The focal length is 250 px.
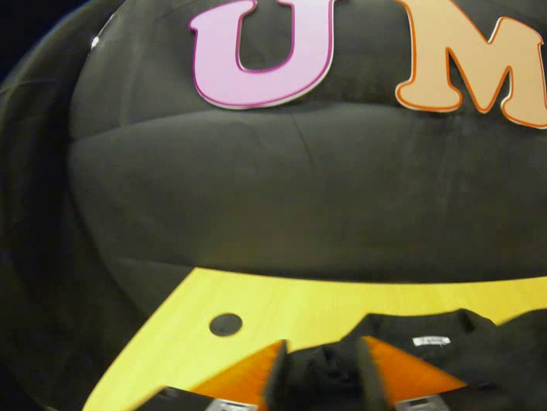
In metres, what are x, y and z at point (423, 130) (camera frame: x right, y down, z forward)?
(0.222, -0.138, 0.312)

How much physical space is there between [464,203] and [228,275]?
45.9 cm

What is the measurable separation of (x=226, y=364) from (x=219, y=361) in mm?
11

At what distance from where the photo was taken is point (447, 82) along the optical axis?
0.879 feet

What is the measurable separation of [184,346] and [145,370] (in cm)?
7.6

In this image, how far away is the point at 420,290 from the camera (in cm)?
34.3

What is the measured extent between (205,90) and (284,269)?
1.278ft

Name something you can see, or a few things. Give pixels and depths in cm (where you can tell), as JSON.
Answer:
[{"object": "black garment", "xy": [485, 359]}, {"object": "yellow wooden table", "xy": [306, 304], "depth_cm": 35.1}]

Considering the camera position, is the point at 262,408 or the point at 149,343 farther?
the point at 149,343

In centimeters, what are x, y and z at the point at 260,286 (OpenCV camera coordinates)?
(-2.7, 15.8, 40.7)

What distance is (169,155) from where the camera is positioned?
1.329 ft

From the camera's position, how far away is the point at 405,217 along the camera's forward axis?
36.9 cm

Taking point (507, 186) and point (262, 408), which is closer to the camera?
point (262, 408)

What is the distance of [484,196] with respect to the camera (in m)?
0.315

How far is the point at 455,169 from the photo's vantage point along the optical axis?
31.8 cm

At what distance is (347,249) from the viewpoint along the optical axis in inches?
16.19

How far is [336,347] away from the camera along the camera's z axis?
0.244m

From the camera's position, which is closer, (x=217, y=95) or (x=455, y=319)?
(x=455, y=319)
